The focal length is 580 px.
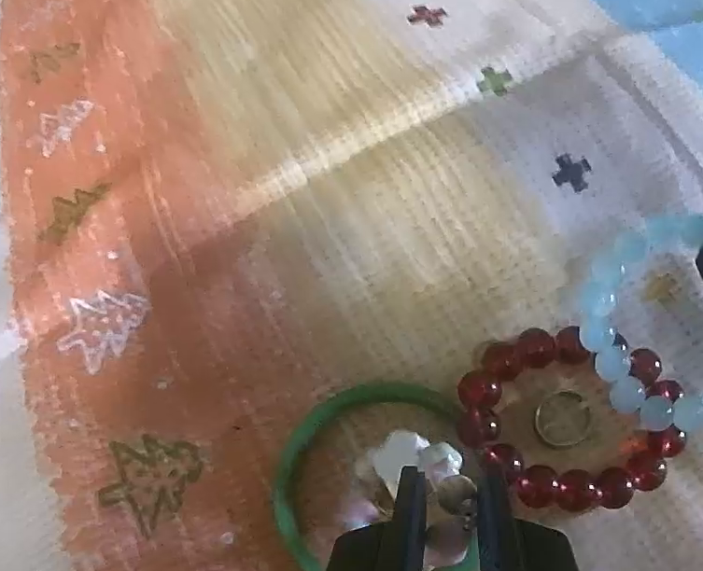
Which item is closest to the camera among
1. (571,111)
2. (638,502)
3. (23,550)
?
(638,502)

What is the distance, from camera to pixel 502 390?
0.592ft

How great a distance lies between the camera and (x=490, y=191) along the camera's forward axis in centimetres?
21.1

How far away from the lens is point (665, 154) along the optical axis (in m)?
0.208

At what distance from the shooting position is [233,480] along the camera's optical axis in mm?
182

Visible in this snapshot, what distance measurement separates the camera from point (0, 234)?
0.817ft

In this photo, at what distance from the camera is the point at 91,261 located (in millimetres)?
231

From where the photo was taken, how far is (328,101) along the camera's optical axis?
24.5cm

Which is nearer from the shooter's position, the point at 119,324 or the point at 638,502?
the point at 638,502

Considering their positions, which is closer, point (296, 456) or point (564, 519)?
point (564, 519)

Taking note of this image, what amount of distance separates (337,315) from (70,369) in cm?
11.1

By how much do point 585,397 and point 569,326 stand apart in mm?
25

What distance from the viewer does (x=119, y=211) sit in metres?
0.240

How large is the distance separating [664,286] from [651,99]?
3.70 inches

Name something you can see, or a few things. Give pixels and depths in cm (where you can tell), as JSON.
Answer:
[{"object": "dark red bead bracelet", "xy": [566, 416]}, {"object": "green bangle", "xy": [345, 477]}, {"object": "pale charm bracelet", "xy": [412, 459]}, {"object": "striped patterned cloth", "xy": [345, 150], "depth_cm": 23.0}, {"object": "light blue bead bracelet", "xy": [664, 366]}]

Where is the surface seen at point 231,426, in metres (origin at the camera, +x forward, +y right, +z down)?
(0.190, -0.042, 0.047)

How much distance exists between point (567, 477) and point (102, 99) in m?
0.283

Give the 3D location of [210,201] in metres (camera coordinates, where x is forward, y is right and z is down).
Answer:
(0.232, -0.059, -0.035)
